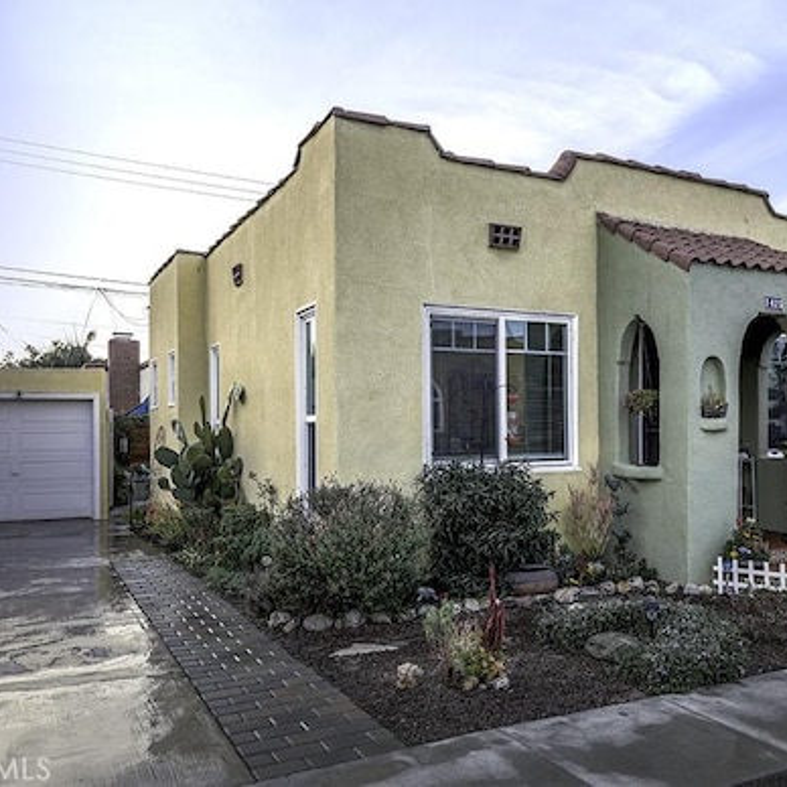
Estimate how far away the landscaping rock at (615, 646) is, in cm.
578.5
